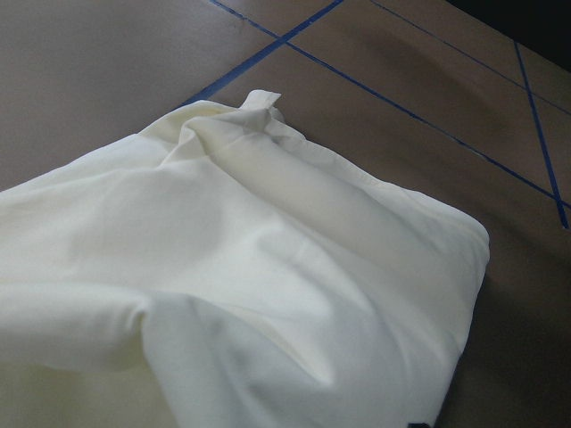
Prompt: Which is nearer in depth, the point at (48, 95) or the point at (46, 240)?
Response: the point at (46, 240)

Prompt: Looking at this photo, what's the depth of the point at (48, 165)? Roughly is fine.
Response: about 25cm

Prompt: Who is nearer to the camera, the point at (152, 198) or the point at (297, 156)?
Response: the point at (152, 198)

